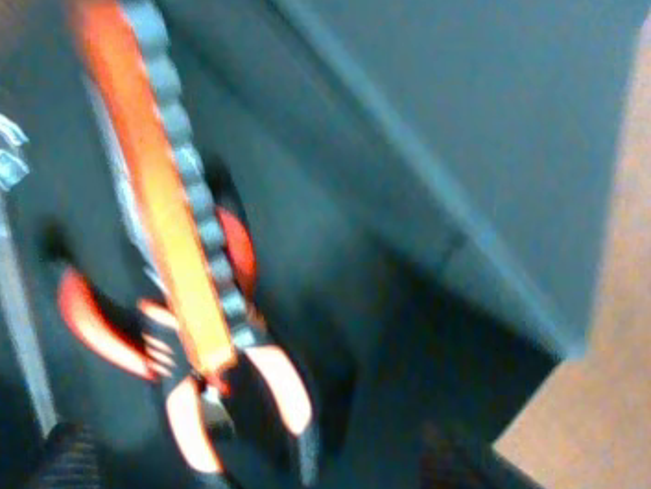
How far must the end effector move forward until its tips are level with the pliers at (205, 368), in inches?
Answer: Around 3.3 in forward.
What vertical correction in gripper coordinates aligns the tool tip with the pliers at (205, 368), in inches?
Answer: The gripper's vertical error to the pliers at (205, 368), expressed in its own frame, is 1.9 in down.
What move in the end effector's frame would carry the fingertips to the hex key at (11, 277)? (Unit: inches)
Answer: It's 3.1 in to the left, 0.9 in down and 3.8 in forward.
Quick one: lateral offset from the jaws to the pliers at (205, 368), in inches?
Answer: 0.7 in to the left.
